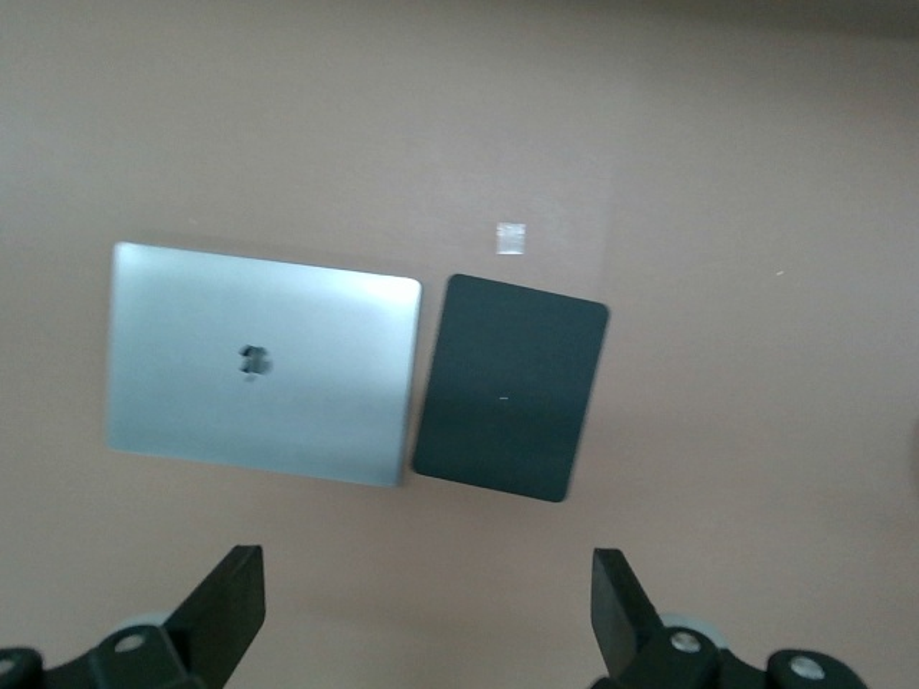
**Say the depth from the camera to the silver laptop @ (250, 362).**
54.9 cm, roughly.

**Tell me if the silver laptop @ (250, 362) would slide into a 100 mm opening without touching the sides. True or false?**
false

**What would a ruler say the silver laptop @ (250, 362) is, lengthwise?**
Roughly 30.5 cm.

